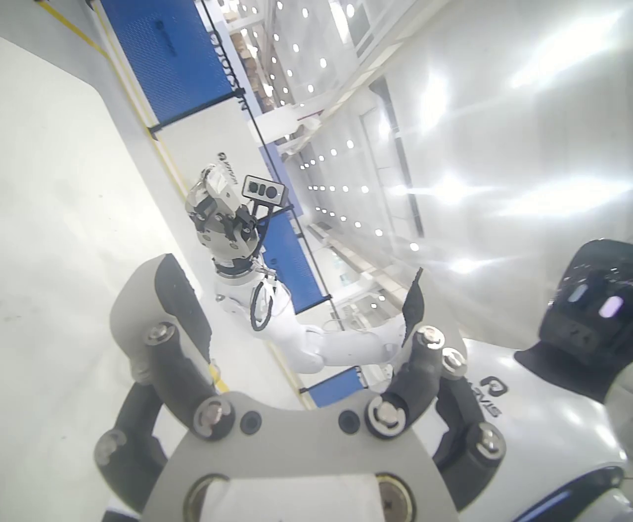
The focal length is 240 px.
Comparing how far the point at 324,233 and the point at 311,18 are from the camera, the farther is the point at 324,233.
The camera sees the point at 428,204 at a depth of 14.5 feet.
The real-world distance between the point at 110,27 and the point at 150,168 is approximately 4.6 feet.
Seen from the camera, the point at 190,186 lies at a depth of 9.4 feet.
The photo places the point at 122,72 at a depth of 7.2 feet.
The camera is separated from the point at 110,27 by 6.6 feet.
